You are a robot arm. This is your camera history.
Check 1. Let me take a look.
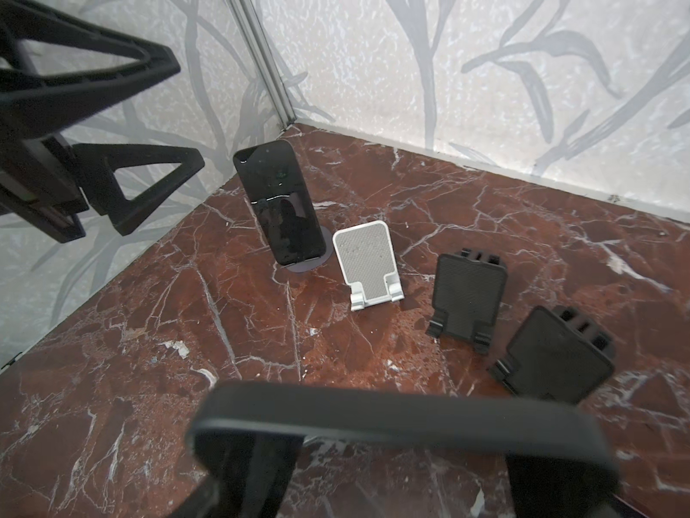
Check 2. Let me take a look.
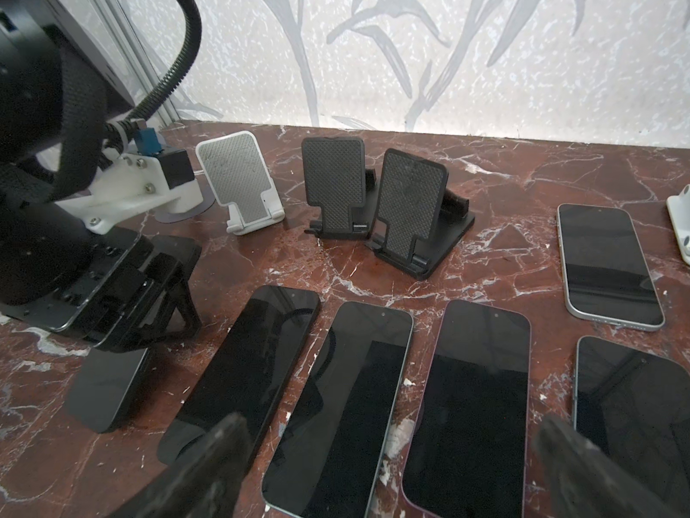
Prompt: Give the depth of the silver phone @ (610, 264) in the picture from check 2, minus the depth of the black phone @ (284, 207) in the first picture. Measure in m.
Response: -0.091m

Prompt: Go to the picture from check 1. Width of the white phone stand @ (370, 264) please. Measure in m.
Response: around 0.066m

